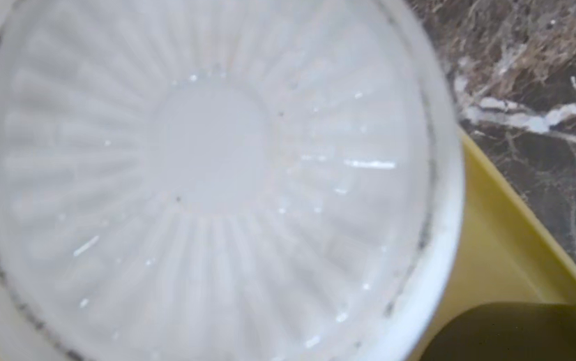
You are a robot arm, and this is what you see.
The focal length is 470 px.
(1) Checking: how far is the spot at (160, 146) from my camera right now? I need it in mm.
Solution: Approx. 69 millimetres.
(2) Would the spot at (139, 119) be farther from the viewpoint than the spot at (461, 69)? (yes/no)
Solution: No.
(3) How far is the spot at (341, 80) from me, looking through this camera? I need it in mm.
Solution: Approx. 79 millimetres.
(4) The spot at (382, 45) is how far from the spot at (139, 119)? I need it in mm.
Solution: Approx. 41 millimetres.
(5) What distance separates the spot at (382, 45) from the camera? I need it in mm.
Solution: Approx. 81 millimetres.
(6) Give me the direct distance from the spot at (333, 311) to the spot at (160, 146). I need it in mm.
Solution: Approx. 35 millimetres.
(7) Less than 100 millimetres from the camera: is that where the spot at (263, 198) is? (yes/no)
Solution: Yes.
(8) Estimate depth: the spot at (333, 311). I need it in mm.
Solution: Approx. 73 millimetres.
